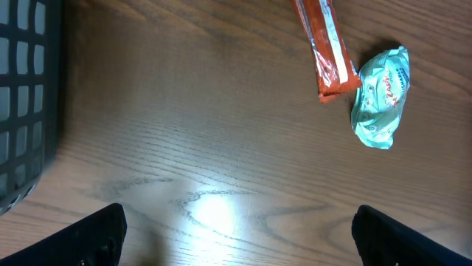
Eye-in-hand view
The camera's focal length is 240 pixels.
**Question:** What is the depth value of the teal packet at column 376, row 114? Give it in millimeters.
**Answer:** 284 mm

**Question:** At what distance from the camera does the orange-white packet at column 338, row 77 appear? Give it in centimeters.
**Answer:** 27.3 cm

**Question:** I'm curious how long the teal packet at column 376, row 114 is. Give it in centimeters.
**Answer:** 11.7 cm

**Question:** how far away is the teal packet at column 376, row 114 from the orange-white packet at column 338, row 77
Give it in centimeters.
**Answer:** 6.6 cm

